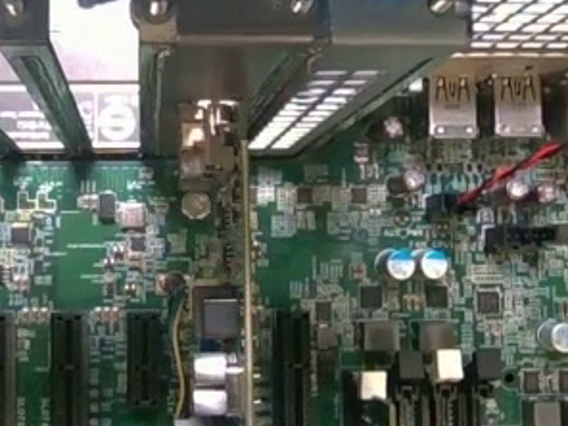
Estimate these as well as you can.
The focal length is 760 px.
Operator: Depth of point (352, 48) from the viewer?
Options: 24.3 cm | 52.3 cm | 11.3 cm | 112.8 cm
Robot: 11.3 cm
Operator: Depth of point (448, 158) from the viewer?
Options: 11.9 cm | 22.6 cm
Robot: 22.6 cm
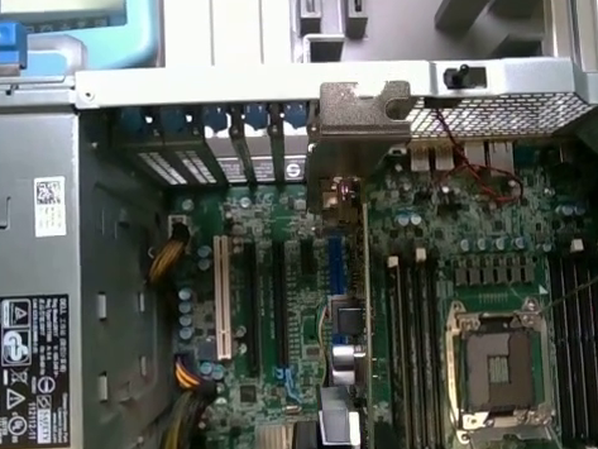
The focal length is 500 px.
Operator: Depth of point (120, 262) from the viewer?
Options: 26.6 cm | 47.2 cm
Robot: 26.6 cm
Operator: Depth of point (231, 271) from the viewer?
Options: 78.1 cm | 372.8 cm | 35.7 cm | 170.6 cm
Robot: 35.7 cm
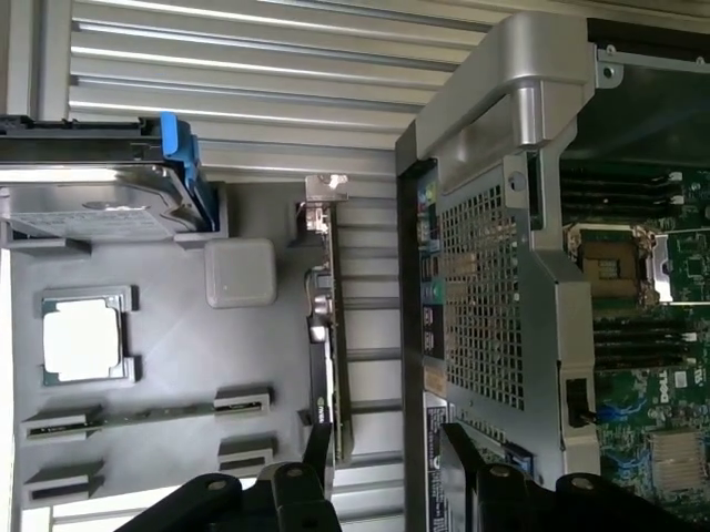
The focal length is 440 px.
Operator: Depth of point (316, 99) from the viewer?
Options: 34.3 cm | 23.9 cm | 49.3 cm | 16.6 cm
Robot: 34.3 cm
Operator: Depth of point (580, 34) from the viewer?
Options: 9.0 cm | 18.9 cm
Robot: 18.9 cm
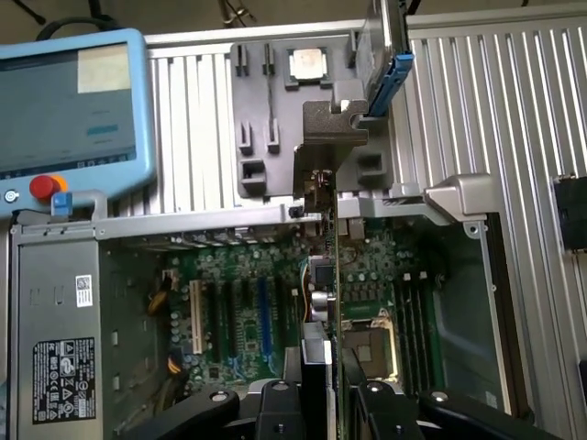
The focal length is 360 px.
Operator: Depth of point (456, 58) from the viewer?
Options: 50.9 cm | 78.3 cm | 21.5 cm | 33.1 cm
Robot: 50.9 cm
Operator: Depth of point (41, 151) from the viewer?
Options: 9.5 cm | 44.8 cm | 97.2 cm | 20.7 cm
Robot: 44.8 cm
